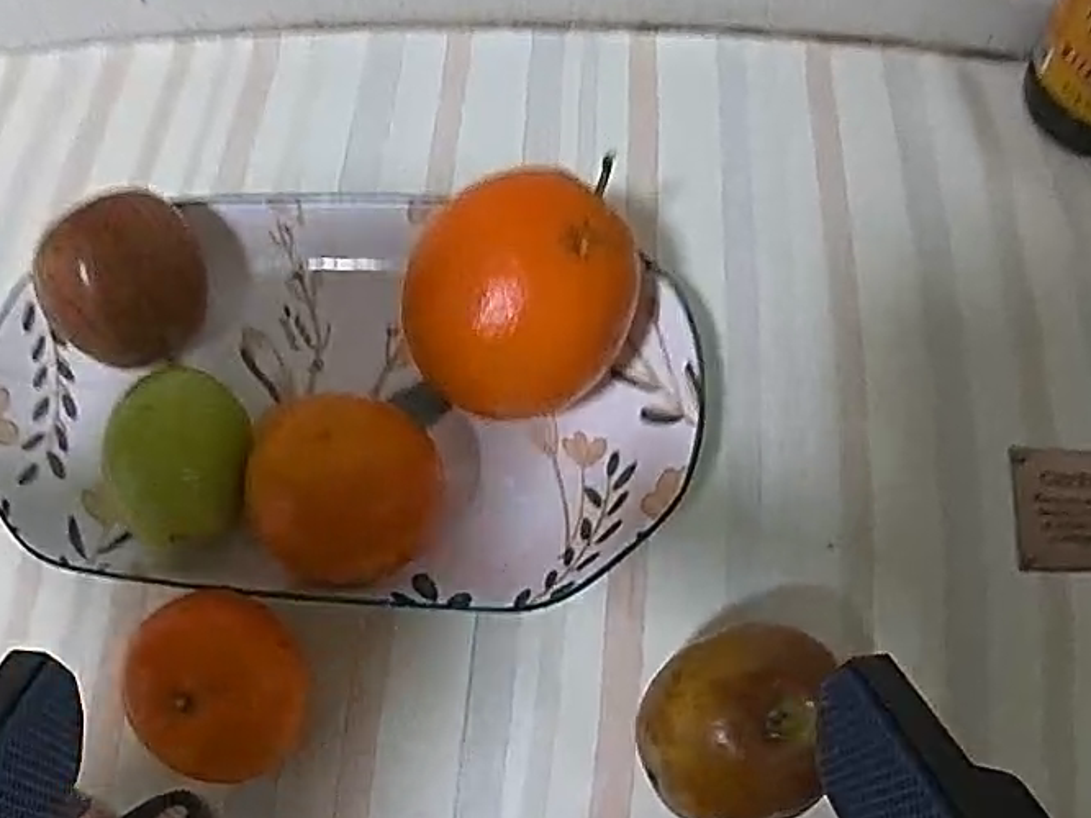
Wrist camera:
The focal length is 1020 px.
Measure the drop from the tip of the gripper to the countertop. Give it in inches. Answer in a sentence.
The fingertips are 8.1 inches off the countertop.
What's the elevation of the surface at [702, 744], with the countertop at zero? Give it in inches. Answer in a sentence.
Relative to the countertop, the height of the surface at [702, 744] is 2.0 inches.
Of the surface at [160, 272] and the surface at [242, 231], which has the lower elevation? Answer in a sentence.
Of the surface at [160, 272] and the surface at [242, 231], the surface at [242, 231] is lower.
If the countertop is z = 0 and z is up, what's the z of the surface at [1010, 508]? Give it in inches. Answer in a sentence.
The surface at [1010, 508] is 0.0 inches above the countertop.
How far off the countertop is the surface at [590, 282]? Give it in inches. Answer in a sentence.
Relative to the countertop, the height of the surface at [590, 282] is 2.7 inches.
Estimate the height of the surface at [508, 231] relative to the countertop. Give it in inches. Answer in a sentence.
Measured up from the countertop, the surface at [508, 231] is at 3.1 inches.
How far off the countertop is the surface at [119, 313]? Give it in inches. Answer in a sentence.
The surface at [119, 313] is 2.0 inches above the countertop.
